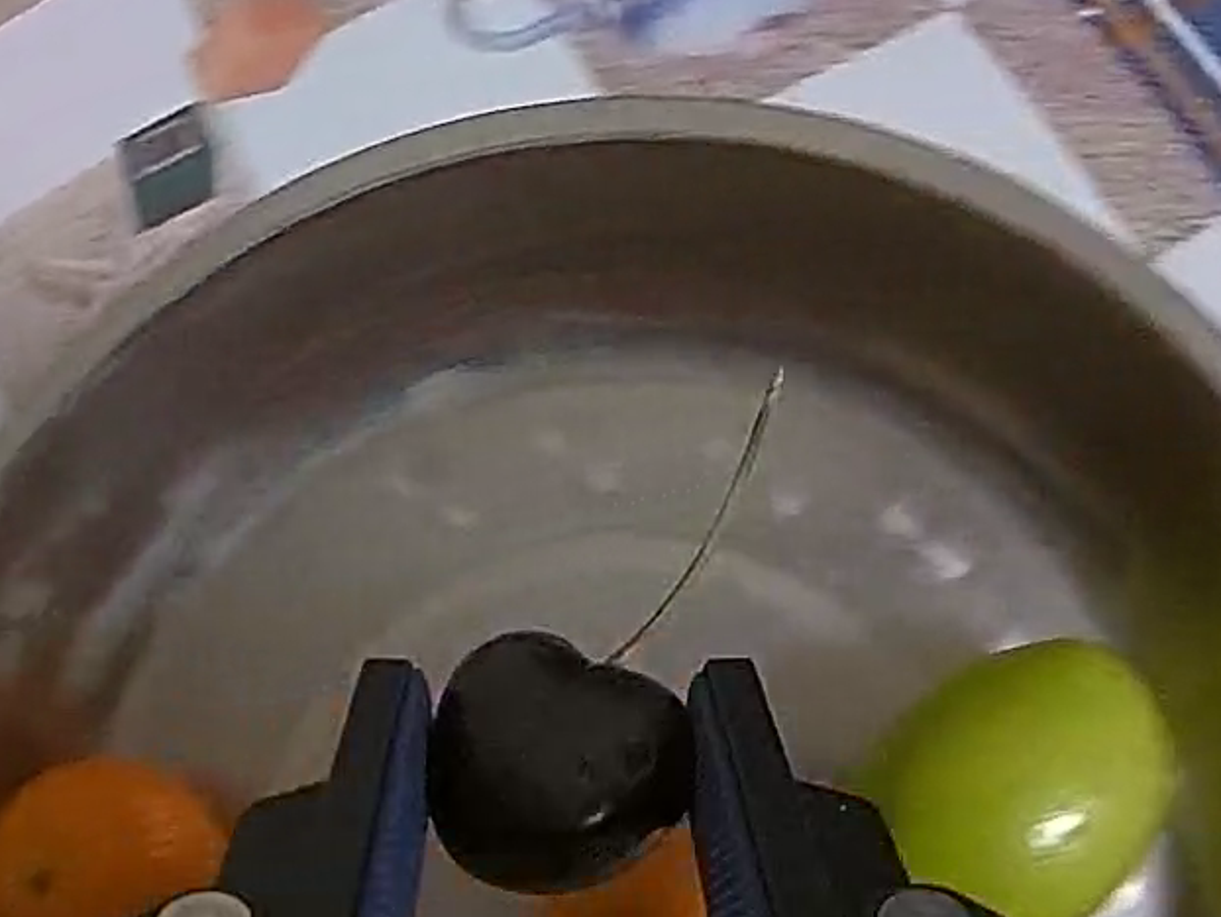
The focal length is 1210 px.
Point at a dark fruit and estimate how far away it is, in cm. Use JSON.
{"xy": [554, 753], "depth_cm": 11.5}
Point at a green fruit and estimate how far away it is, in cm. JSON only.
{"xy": [1023, 788], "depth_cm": 13.3}
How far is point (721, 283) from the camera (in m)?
0.19
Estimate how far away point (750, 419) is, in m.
0.19
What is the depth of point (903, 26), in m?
0.21
